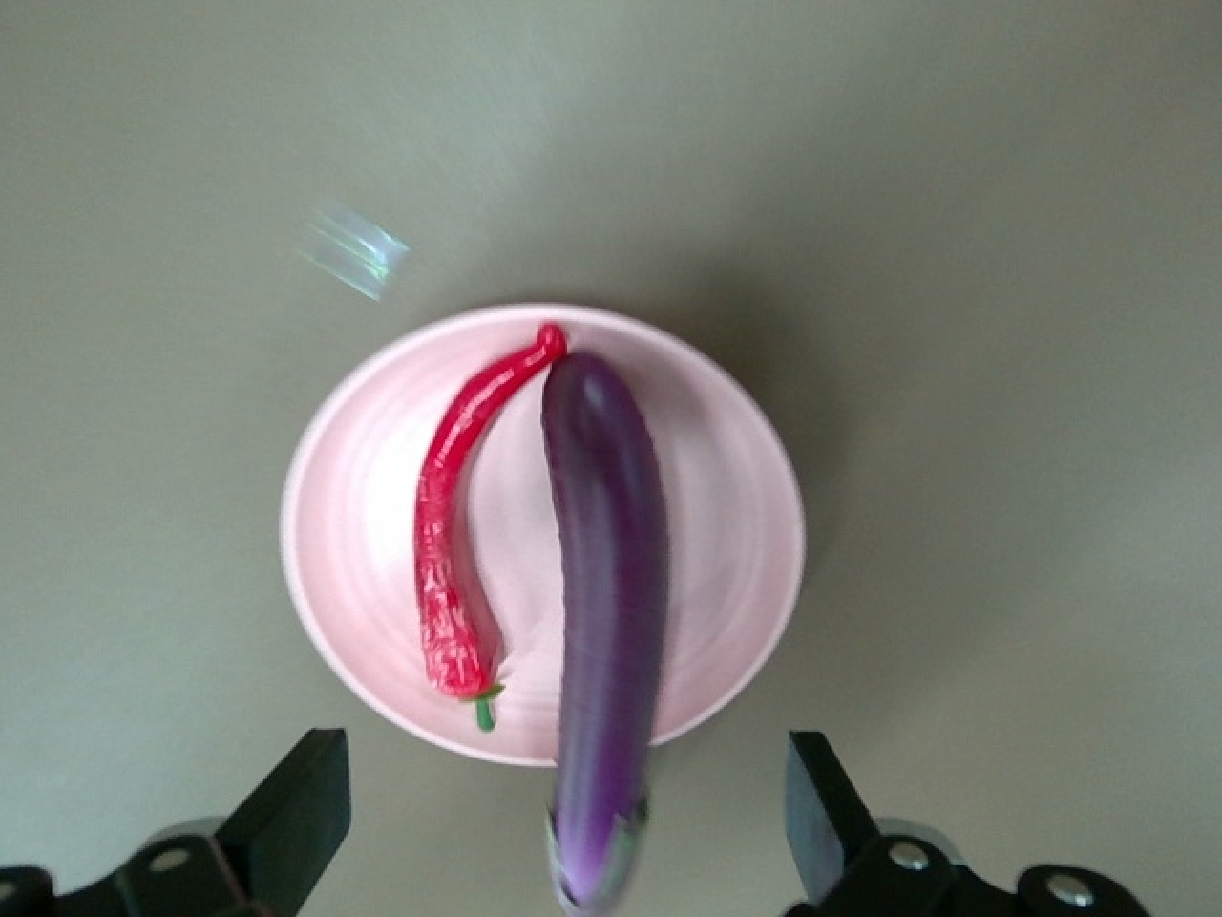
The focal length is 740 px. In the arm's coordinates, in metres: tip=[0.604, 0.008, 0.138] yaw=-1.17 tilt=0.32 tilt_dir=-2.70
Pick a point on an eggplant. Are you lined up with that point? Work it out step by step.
Eggplant: at (608, 501)
Going straight down, the gripper lands at: (581, 544)
Offset right in the picture ≈ 0.010 m
Offset up in the picture ≈ 0.016 m
Picture right, in the arm's axes = (cos(yaw), sin(yaw)) = (cos(-1.17), sin(-1.17)) = (0.390, -0.921)
Picture up, in the arm's axes = (-sin(yaw), cos(yaw)) = (0.921, 0.390)
Move = offset right × picture right + offset up × picture up = 0.010 × (0.390, -0.921) + 0.016 × (0.921, 0.390) = (0.019, -0.003) m
New position = tip + move = (0.604, 0.008) + (0.019, -0.003) = (0.623, 0.005) m
Length of the move = √(0.019² + (-0.003)²) = 0.019 m
Lined up (within 0.02 m)? 0.019 < 0.02, so yes
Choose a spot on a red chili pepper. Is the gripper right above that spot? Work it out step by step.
Red chili pepper: at (461, 639)
Going straight down, the gripper lands at: (581, 544)
Offset right in the picture ≈ -0.050 m
Offset up in the picture ≈ -0.055 m
Picture right, in the arm's axes = (cos(yaw), sin(yaw)) = (cos(-1.17), sin(-1.17)) = (0.390, -0.921)
Picture up, in the arm's axes = (-sin(yaw), cos(yaw)) = (0.921, 0.390)
Move = offset right × picture right + offset up × picture up = -0.050 × (0.390, -0.921) + (-0.055) × (0.921, 0.390) = (-0.070, 0.025) m
New position = tip + move = (0.604, 0.008) + (-0.070, 0.025) = (0.534, 0.033) m
Length of the move = √((-0.070)² + 0.025²) = 0.074 m
Lined up (within 0.02 m)? 0.074 ≥ 0.02, so no
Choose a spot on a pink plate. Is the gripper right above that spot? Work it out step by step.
Pink plate: at (728, 476)
Going straight down, the gripper lands at: (581, 544)
Offset right in the picture ≈ 0.057 m
Offset up in the picture ≈ 0.003 m
Picture right, in the arm's axes = (cos(yaw), sin(yaw)) = (cos(-1.17), sin(-1.17)) = (0.390, -0.921)
Picture up, in the arm's axes = (-sin(yaw), cos(yaw)) = (0.921, 0.390)
Move = offset right × picture right + offset up × picture up = 0.057 × (0.390, -0.921) + 0.003 × (0.921, 0.390) = (0.025, -0.051) m
New position = tip + move = (0.604, 0.008) + (0.025, -0.051) = (0.629, -0.043) m
Length of the move = √(0.025² + (-0.051)²) = 0.057 m
Lined up (within 0.02 m)? 0.057 ≥ 0.02, so no
